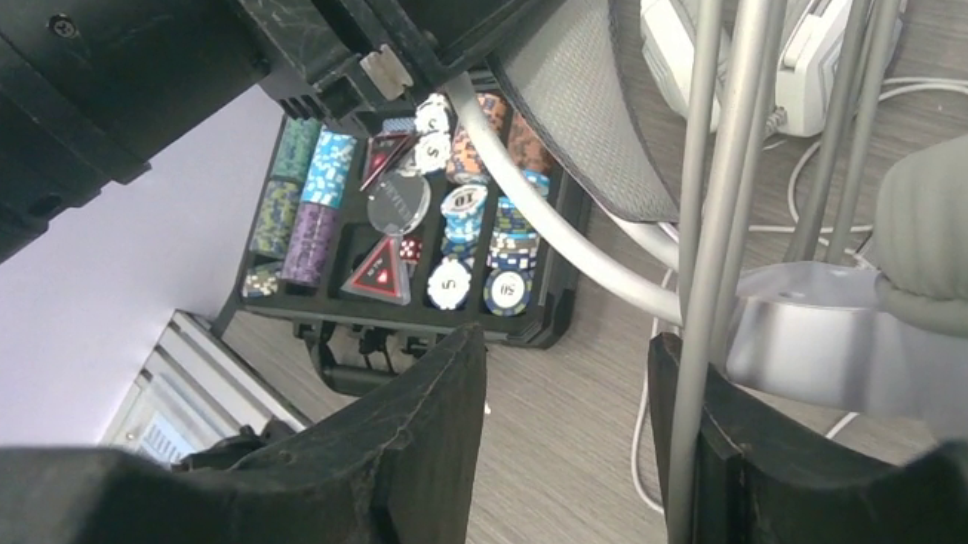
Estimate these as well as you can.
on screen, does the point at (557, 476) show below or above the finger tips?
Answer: below
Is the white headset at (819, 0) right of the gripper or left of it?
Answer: right
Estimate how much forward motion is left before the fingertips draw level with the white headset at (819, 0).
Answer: 28.5 centimeters
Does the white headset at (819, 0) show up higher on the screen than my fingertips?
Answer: yes
